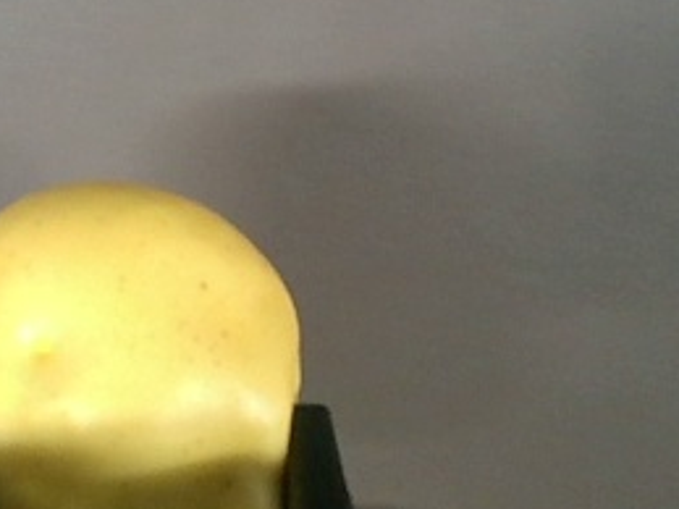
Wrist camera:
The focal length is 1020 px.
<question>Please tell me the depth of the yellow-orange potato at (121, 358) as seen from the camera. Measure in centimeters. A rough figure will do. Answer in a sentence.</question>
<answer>In camera coordinates, the yellow-orange potato at (121, 358) has a depth of 14 centimeters.</answer>
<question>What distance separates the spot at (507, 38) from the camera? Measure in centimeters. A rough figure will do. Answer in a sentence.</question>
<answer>The distance from the camera to the spot at (507, 38) is 24 centimeters.</answer>
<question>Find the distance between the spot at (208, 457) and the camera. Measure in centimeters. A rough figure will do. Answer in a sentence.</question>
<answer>The estimated depth of the spot at (208, 457) from the camera is 14 centimeters.</answer>
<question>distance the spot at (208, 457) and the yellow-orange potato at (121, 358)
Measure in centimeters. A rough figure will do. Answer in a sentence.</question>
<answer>The distance of the spot at (208, 457) from the yellow-orange potato at (121, 358) is about 2 centimeters.</answer>
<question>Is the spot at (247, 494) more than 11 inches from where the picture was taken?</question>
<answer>no</answer>
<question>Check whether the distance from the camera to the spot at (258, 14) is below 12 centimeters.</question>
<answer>no</answer>
